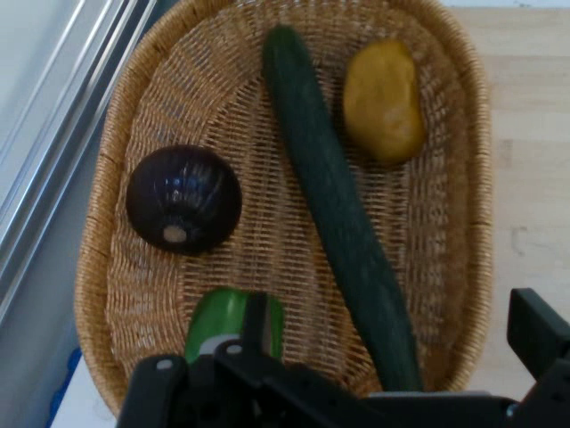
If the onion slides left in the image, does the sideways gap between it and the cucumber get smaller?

No.

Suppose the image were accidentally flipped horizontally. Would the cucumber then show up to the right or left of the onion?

Left.

